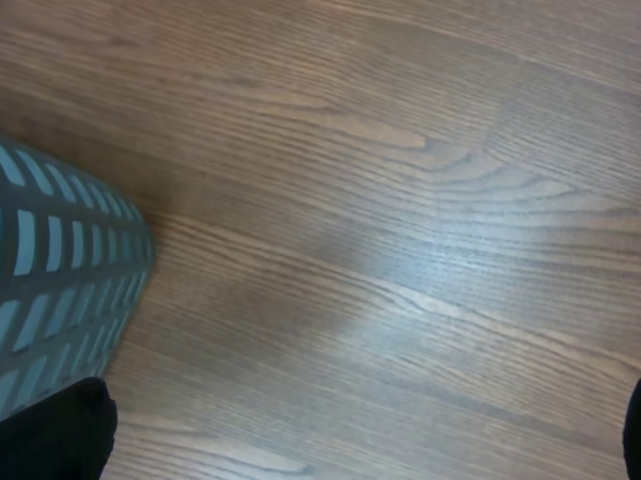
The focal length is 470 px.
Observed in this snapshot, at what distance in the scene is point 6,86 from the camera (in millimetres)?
397

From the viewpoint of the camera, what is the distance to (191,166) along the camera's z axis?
39.0 cm

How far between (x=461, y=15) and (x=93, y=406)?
40.1 centimetres

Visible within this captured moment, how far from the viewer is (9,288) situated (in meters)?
0.181

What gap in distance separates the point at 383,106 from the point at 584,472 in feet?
1.125

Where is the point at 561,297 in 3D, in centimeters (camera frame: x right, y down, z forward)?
(19.8, 4.7, 37.8)

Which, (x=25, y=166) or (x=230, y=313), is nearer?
(x=25, y=166)

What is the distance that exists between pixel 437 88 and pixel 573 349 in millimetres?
243

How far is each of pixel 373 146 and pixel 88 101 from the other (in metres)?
0.236

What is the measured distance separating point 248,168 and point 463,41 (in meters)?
0.207

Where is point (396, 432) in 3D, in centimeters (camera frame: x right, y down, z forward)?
(6.2, 15.7, 38.1)

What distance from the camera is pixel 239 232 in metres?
0.388

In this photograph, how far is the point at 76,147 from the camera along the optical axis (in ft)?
1.293

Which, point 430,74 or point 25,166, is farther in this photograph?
point 430,74

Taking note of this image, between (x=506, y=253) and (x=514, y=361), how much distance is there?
0.088 metres

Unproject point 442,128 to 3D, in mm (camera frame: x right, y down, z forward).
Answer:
(100, -92, 384)

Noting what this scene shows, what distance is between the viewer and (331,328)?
1.259 ft

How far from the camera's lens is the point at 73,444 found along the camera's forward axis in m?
0.082

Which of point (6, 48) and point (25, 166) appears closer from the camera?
point (25, 166)

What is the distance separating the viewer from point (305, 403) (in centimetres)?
38.4

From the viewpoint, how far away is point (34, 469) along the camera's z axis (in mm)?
73
